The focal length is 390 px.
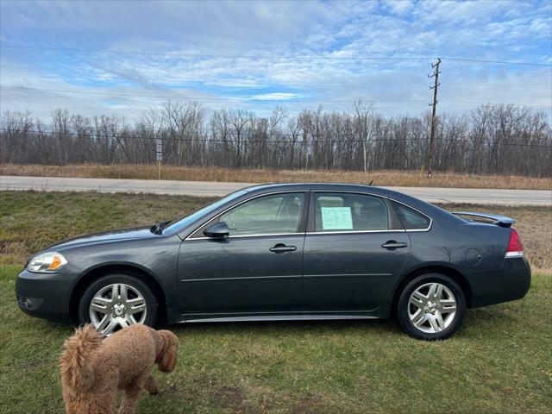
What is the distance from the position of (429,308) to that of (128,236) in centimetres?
314

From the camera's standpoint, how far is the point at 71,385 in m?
1.90

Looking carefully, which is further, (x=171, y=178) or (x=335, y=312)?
(x=171, y=178)

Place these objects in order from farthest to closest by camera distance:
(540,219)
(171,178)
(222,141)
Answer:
(222,141) > (171,178) > (540,219)

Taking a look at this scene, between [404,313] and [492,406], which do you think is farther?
[404,313]

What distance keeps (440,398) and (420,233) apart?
5.25 feet

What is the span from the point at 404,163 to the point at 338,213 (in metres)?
61.2

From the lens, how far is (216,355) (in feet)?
11.4

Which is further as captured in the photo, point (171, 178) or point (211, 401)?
point (171, 178)

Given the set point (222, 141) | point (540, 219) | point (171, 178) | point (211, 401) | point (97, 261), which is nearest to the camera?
point (211, 401)

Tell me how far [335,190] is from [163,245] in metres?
1.85

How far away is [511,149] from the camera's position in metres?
55.7

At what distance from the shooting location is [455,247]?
3932mm

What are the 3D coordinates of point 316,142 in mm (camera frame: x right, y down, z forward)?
(6105, -9781, 59156)

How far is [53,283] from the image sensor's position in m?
3.62

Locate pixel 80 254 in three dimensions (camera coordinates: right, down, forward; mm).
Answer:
(-1848, 445, 3676)

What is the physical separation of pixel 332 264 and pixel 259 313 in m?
0.87

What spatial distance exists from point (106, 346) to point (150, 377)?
0.68 meters

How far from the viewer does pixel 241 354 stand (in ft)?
11.5

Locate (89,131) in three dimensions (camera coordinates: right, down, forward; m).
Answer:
(-29.44, -11.90, 61.28)

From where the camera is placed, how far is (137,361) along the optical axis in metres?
2.28

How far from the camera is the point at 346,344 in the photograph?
3758 mm

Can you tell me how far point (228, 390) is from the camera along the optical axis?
295 cm
